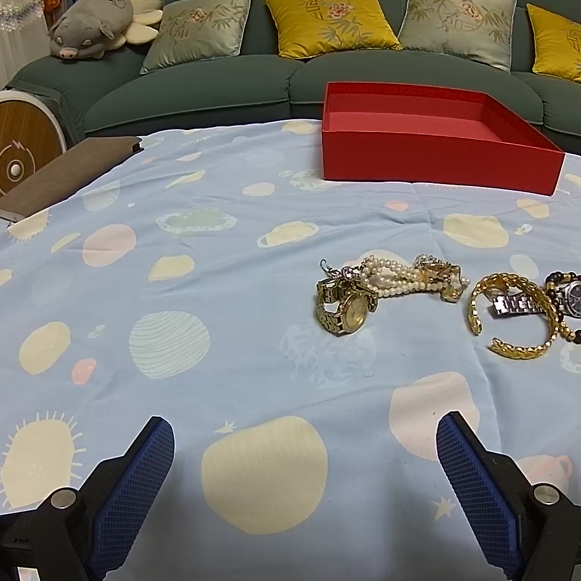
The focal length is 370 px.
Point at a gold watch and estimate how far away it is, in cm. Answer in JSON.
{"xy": [354, 301], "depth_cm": 20.1}
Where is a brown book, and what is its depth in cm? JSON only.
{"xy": [91, 158], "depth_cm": 41.9}
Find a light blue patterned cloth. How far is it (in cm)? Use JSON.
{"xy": [304, 556], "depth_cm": 12.5}
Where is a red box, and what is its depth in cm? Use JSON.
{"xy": [471, 150], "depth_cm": 28.5}
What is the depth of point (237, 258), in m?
0.252
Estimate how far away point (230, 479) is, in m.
0.148
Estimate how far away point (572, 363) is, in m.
0.175
